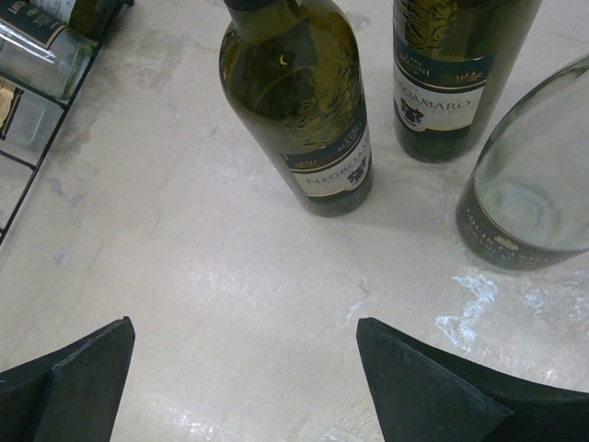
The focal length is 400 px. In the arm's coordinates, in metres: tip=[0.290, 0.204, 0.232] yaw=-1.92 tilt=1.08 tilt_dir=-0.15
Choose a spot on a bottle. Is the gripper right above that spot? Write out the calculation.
Bottle: pixel (288, 54)
Spot straight below the gripper: (333, 341)
Gap right in the picture: about 0.020 m (measured in the arm's xy plane; from this camera angle, the point appears left of the landing spot)
Gap up in the picture: about 0.117 m
Picture right, in the arm's axes = (cos(yaw), sin(yaw)) = (cos(-1.92), sin(-1.92)) = (-0.342, -0.940)
Picture up, in the arm's axes = (-sin(yaw), cos(yaw)) = (0.940, -0.342)
Move = gap right * picture right + gap up * picture up = 0.020 * (-0.342, -0.940) + 0.117 * (0.940, -0.342) = (0.103, -0.059) m
New position = tip + move = (0.290, 0.204) + (0.103, -0.059) = (0.393, 0.145) m
Distance to move = sqrt(0.103^2 + (-0.059)^2) = 0.119 m
Lined up (within 0.02 m)? 0.119 >= 0.02, so no
